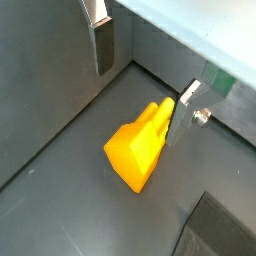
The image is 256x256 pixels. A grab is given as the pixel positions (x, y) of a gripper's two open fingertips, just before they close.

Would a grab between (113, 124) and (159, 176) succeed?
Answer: No

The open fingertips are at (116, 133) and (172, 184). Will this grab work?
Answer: No

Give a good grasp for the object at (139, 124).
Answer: [[112, 176], [154, 124]]

